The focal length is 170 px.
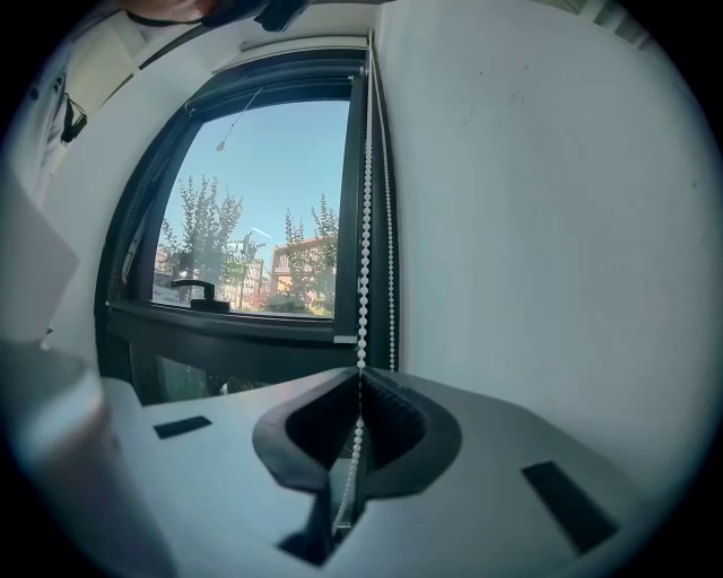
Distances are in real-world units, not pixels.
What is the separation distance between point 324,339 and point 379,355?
0.078 m

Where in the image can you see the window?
[260,215]

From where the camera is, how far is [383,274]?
0.204 meters

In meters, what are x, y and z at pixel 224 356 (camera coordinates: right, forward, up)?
(-0.224, 0.222, -0.112)

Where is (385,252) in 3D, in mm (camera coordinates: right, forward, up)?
(30, 209, 44)

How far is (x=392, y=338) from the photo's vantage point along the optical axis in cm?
19.4

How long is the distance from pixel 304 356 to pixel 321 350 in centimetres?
2.7

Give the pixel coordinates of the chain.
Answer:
[365, 238]

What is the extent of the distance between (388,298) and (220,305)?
1.224ft

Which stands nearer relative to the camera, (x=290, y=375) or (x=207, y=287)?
(x=290, y=375)

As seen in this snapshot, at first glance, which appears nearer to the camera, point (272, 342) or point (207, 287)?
point (272, 342)

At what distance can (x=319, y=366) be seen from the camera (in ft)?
0.765

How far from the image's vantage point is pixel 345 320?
228 mm

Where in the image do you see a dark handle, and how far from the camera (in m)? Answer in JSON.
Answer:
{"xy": [210, 304], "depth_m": 0.314}

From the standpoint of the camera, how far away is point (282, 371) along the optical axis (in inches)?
8.97

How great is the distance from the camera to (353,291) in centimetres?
23.4

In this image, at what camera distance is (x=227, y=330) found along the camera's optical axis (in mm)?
215

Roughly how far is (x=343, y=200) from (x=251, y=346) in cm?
27.2

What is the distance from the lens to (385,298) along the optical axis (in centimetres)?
19.9
